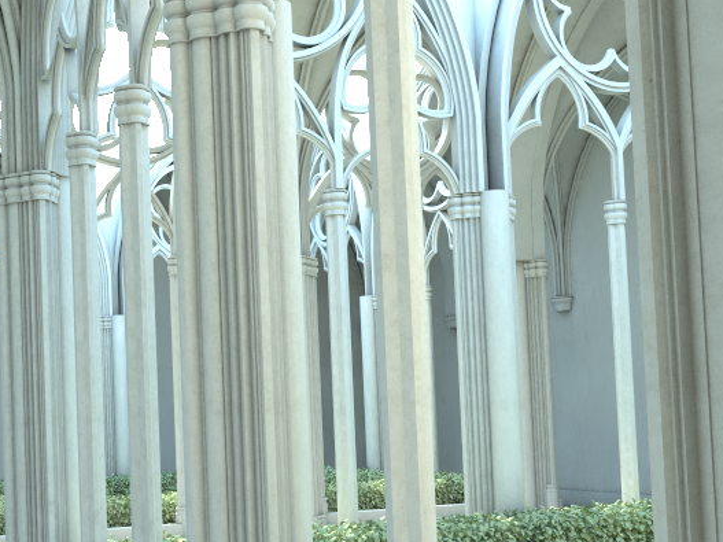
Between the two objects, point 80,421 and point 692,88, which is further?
point 80,421

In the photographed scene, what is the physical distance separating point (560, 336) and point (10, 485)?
52.8 ft

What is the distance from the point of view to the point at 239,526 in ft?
19.2

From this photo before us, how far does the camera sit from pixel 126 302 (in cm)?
765

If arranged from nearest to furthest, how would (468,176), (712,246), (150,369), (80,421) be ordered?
(712,246) → (150,369) → (80,421) → (468,176)

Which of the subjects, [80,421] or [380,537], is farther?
[380,537]

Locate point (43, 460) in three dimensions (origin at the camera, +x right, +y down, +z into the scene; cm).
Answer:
(-265, 157, 987)

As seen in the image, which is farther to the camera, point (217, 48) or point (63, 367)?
point (63, 367)

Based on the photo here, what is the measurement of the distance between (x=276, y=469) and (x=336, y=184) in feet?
20.1

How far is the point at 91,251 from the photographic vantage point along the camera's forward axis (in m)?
8.83

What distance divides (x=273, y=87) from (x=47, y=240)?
4.44 meters

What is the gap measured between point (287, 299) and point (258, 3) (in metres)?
1.48

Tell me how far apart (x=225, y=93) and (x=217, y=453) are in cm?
179

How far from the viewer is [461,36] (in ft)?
40.9

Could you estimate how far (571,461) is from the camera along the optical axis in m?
24.1

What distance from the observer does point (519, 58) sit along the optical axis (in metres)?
17.7

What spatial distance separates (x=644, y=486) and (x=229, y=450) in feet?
57.7

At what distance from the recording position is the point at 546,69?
1304cm

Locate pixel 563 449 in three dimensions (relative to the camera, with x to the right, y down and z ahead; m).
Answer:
(3.95, 3.52, 24.34)

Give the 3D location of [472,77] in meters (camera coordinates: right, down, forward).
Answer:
(1.08, -1.91, 12.46)

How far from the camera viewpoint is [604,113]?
13.3m

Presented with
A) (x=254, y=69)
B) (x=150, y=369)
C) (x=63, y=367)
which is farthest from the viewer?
(x=63, y=367)

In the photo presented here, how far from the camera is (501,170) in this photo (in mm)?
12541
